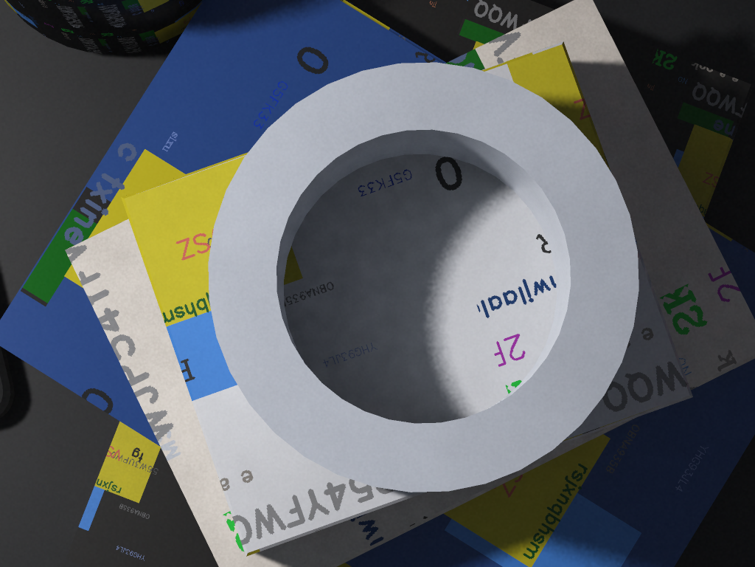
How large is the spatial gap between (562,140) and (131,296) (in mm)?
149

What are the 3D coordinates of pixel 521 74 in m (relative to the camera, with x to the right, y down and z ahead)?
(0.040, -0.058, 0.667)

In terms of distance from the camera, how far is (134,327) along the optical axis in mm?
694

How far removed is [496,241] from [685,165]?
9.3 cm

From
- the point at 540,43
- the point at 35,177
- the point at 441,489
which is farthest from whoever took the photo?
the point at 35,177

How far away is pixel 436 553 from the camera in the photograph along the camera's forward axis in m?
0.703

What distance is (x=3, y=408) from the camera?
743mm

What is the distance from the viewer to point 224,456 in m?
0.658

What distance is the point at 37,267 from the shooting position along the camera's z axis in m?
0.709

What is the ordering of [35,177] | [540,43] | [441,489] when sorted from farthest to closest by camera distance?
[35,177] → [540,43] → [441,489]

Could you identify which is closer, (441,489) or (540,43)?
(441,489)

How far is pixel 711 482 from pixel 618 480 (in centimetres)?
2.7

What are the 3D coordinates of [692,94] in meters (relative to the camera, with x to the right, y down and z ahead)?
(0.097, -0.058, 0.730)

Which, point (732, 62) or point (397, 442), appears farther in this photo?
point (732, 62)

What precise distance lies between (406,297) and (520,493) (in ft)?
0.262

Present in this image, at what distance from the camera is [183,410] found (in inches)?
27.25

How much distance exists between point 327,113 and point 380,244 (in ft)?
0.191

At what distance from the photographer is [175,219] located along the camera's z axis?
663 millimetres

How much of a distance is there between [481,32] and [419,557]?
6.36 inches

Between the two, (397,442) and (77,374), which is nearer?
(397,442)

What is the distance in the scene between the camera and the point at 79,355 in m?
0.707

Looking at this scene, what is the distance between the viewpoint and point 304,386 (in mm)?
612

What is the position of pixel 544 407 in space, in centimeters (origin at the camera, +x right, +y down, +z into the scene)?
(4.3, 3.2, 61.1)
